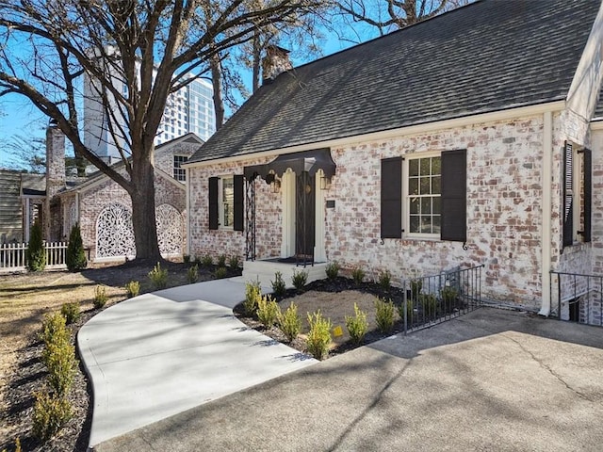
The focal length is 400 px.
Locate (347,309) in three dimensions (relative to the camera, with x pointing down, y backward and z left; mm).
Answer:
(1446, -7023, -793)

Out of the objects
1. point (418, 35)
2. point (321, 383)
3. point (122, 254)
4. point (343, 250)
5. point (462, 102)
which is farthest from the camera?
point (122, 254)

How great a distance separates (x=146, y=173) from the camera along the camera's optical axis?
533 inches

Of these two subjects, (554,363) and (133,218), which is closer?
(554,363)

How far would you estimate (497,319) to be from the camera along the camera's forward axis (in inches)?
244

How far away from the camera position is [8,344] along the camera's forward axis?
18.1 feet

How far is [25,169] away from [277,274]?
2942 cm

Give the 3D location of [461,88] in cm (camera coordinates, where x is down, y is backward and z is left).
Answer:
(-275, -812, -320)

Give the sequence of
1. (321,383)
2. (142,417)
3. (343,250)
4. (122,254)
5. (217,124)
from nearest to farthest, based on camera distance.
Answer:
(142,417) < (321,383) < (343,250) < (122,254) < (217,124)

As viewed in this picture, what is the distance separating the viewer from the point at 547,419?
128 inches

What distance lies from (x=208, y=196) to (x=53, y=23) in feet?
20.4

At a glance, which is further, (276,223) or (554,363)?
(276,223)

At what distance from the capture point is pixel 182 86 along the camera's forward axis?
15.0 metres

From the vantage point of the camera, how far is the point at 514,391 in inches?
148

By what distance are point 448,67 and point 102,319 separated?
872 centimetres

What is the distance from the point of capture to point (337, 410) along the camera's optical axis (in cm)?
341

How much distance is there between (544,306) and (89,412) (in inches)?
252

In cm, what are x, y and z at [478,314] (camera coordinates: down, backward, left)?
(143, -649, -283)

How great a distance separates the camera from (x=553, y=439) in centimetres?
296

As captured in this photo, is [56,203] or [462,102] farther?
[56,203]

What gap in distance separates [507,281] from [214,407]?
549cm

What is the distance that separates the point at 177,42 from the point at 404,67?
726 cm

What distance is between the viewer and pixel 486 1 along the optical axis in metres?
10.9
